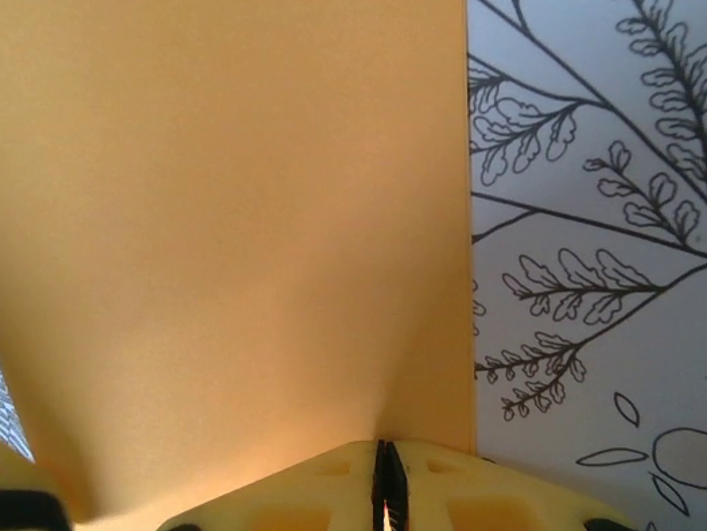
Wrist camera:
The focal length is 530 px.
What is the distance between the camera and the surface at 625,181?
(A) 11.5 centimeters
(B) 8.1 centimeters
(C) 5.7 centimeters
(C) 5.7 centimeters
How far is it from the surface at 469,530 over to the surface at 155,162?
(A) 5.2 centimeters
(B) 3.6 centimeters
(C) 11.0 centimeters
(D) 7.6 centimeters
(D) 7.6 centimeters
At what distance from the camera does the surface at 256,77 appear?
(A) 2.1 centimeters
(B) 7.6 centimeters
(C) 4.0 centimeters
(B) 7.6 centimeters
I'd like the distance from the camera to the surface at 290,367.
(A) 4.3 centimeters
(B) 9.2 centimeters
(B) 9.2 centimeters
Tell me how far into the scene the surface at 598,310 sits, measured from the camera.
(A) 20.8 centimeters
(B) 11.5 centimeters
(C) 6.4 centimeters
(C) 6.4 centimeters
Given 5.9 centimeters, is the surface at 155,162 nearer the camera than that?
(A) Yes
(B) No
(B) No
